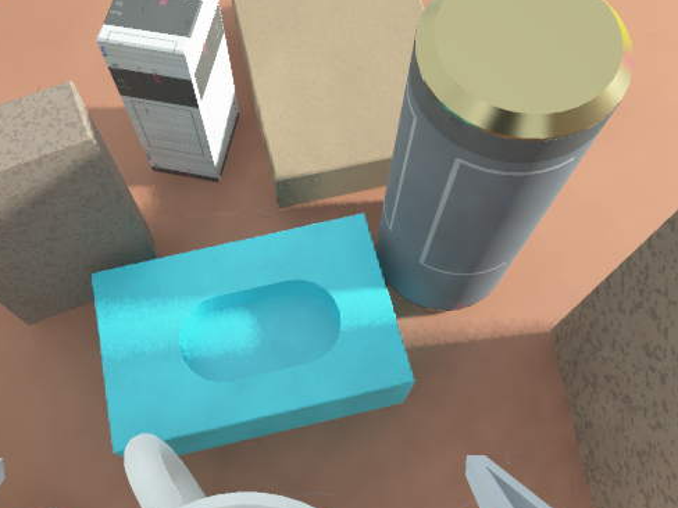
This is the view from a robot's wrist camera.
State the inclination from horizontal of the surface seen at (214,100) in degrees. 90 degrees
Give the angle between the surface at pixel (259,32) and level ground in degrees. 0 degrees
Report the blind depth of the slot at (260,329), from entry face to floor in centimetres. 1.4 cm
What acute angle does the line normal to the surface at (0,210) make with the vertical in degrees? 90 degrees
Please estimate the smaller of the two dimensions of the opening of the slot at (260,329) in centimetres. 3.2 cm
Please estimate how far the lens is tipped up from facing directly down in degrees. 23 degrees
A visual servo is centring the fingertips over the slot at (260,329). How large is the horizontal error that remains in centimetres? 5.6 cm
